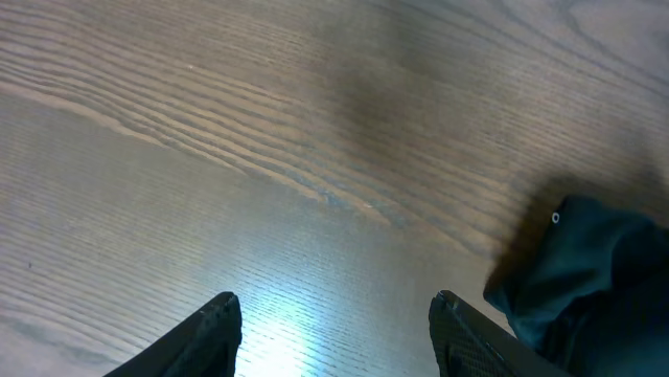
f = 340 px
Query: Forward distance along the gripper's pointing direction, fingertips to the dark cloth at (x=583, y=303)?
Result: 135 mm.
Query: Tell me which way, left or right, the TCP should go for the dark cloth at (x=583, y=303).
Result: Right.
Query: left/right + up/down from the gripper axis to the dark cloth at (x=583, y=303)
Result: Right 202 mm, then down 132 mm.
